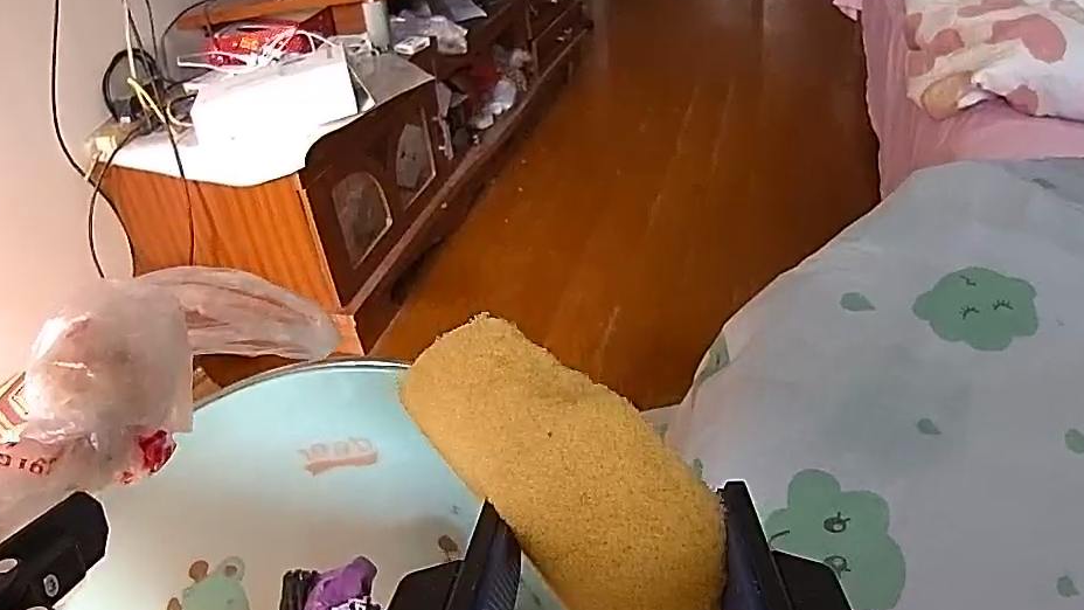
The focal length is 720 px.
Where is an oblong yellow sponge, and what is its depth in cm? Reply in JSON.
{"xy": [613, 519], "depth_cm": 10.4}
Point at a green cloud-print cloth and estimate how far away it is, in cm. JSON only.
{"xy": [1041, 498], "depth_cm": 20.5}
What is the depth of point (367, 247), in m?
1.15
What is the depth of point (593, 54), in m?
2.23
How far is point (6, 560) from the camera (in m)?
0.11
